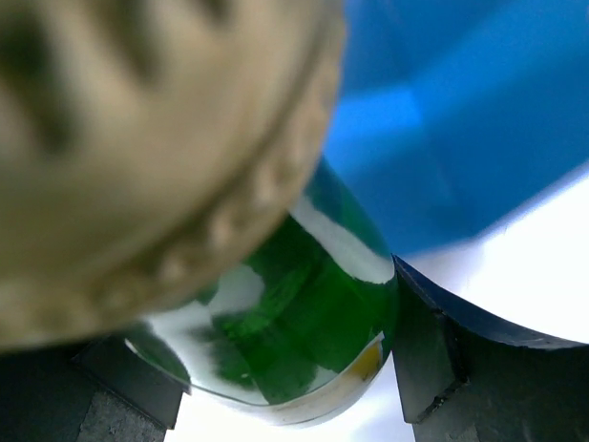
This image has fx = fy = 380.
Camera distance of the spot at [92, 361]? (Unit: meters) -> The camera is 0.075 meters from the spot at [92, 361].
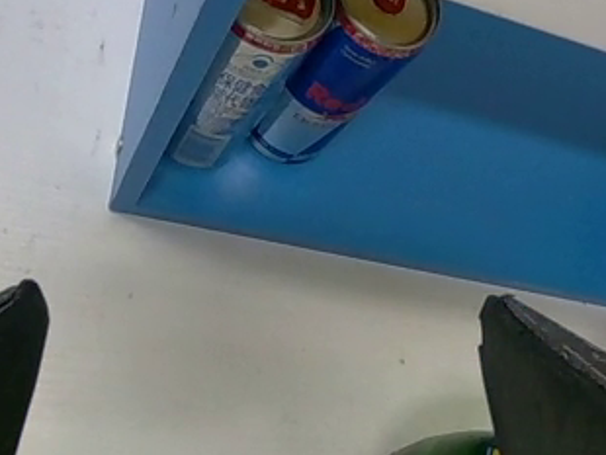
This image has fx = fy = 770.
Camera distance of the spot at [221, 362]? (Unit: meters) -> The camera is 0.406 meters from the spot at [221, 362].
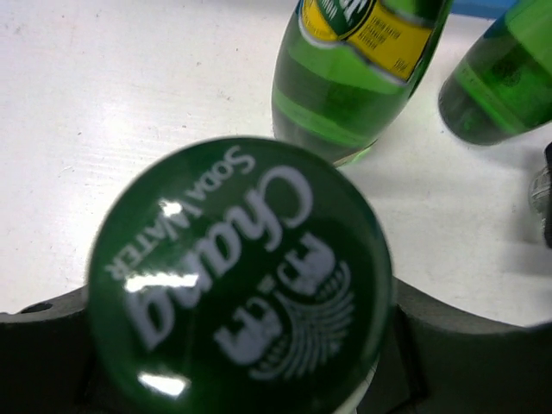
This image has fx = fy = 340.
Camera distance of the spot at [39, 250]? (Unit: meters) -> The camera is 0.192 meters from the spot at [39, 250].
